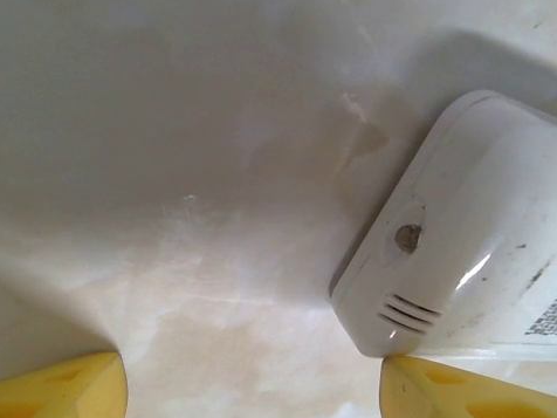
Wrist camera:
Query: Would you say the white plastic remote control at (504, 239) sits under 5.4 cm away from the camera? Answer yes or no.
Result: No.
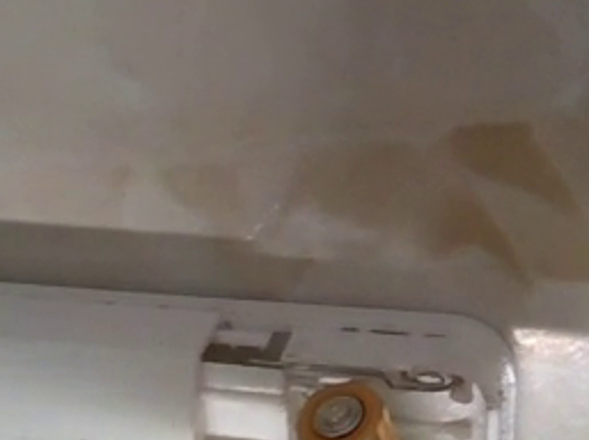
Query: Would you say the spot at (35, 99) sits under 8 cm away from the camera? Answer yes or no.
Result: No.
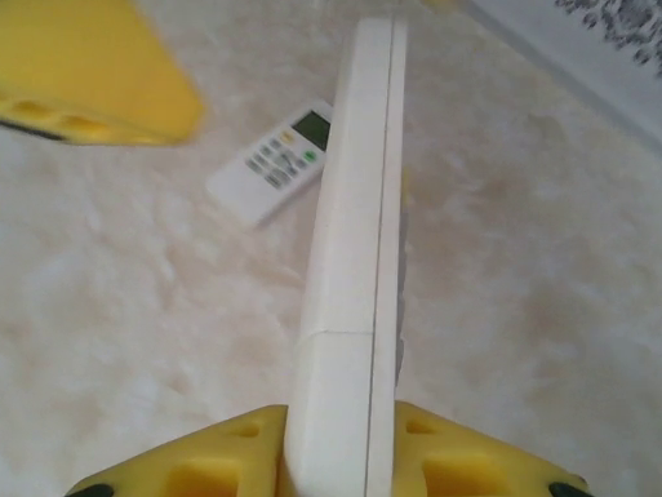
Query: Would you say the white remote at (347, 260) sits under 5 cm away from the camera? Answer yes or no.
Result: No.
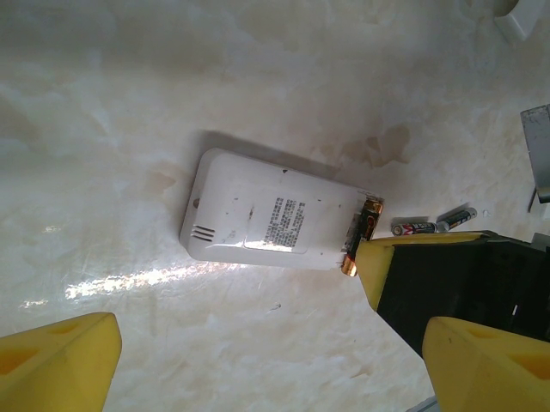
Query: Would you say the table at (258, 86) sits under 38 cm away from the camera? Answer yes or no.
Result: Yes.
